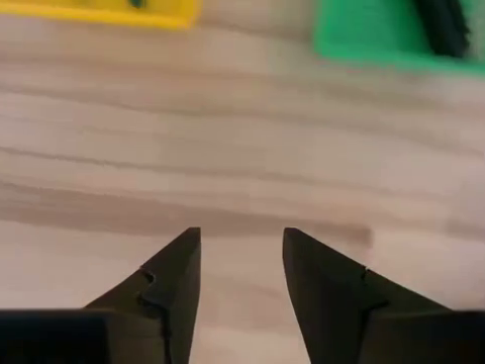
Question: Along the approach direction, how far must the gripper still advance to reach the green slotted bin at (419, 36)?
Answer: 12.4 cm.

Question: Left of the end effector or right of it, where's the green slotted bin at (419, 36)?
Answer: Right.

